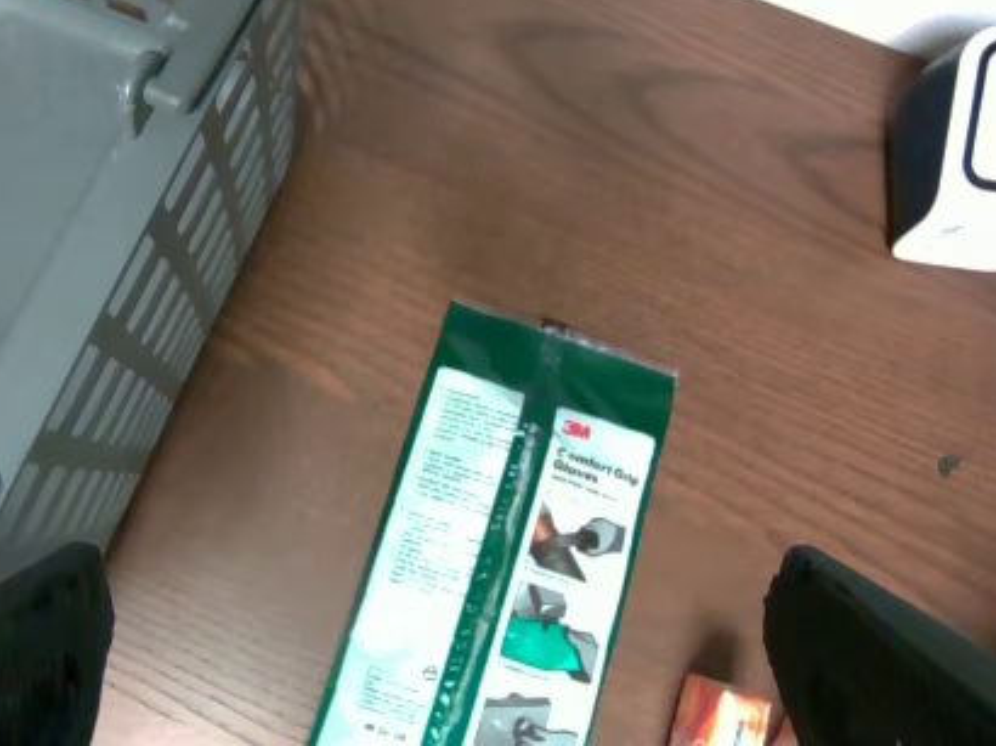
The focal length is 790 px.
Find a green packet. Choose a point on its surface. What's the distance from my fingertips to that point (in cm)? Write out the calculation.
Where the fingertips would meet: at (425, 588), depth ≈ 9.5 cm
Green packet: at (479, 640), depth ≈ 40.4 cm
Forward = object depth − fingertip depth = 40.4 − 9.5 = 30.9 cm
Right of the fingertips ≈ 2.5 cm
Down from the fingertips ≈ 13.6 cm
Straight-line distance = √(forward² + right² + down²) = √(30.9² + 2.5² + 13.6²) = 33.9 cm
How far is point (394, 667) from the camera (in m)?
0.398
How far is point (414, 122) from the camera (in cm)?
48.8
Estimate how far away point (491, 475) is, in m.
0.429
